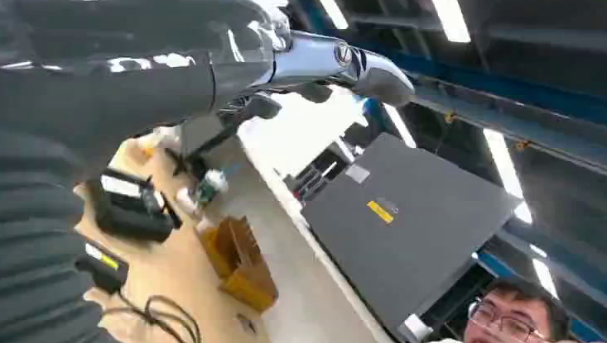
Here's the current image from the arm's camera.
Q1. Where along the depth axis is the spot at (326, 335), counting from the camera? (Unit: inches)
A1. 29.1 in

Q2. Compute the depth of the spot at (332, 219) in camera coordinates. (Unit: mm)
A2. 664 mm

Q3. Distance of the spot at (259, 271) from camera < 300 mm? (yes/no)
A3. No

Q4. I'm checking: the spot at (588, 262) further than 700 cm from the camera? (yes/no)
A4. No

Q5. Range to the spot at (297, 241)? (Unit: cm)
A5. 96.2 cm

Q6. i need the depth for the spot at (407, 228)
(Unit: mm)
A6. 544 mm

